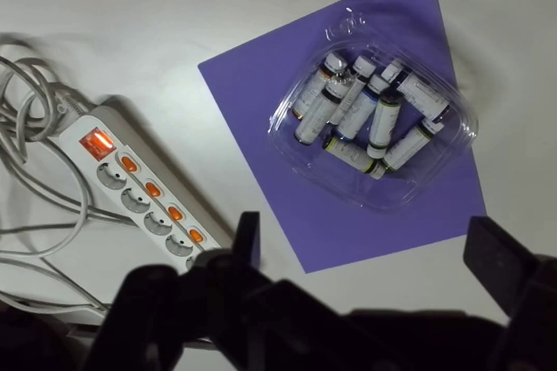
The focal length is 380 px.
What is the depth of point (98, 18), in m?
0.428
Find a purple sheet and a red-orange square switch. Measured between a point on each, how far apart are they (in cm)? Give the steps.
Purple sheet: pixel (269, 166), depth ≈ 49.5 cm
Red-orange square switch: pixel (97, 144), depth ≈ 46.5 cm
Difference across the image ≈ 20.8 cm
Depth difference = 49.5 - 46.5 = 3.0 cm
Total distance = sqrt(difference across the image^2 + depth difference^2) = sqrt(20.8^2 + 3.0^2) = 21.0 cm
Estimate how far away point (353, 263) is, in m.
0.562
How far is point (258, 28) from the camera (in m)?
0.412
